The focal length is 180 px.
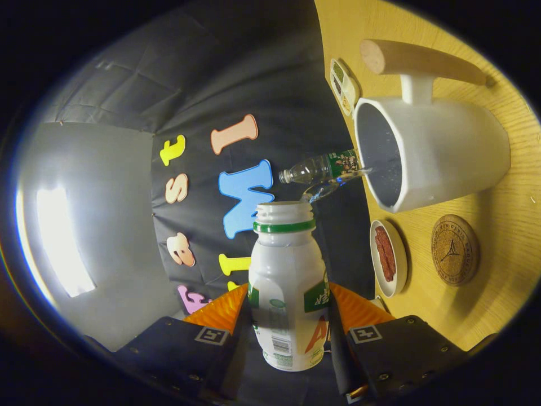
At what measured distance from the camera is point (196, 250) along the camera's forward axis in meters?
0.914

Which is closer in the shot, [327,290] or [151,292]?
[327,290]

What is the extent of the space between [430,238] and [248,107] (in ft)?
3.097

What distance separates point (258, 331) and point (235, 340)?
47mm

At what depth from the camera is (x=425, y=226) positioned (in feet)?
0.529

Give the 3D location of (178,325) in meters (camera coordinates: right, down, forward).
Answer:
(-0.049, 0.068, 0.063)

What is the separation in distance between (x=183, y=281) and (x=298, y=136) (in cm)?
112.2

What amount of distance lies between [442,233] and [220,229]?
0.847 m

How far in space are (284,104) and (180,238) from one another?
3.200 ft

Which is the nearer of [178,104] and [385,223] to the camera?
[385,223]

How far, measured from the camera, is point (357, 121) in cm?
10.5

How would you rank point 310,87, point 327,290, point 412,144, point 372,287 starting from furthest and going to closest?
point 310,87 > point 372,287 > point 327,290 > point 412,144

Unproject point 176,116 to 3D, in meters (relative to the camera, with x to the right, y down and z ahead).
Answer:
(-0.649, -0.662, 0.995)

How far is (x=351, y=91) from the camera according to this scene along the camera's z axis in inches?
11.26

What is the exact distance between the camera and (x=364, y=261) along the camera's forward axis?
1.965ft

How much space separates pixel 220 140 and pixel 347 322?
0.966 metres

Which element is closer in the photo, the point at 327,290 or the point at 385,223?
the point at 327,290

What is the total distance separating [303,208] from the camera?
0.102m

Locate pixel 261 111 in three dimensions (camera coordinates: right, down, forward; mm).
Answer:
(-57, -508, 796)

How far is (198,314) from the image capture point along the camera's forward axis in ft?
0.276

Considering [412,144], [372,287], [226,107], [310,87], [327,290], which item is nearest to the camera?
[412,144]

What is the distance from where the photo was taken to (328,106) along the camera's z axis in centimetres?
67.9

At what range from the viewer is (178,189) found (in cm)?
98.5
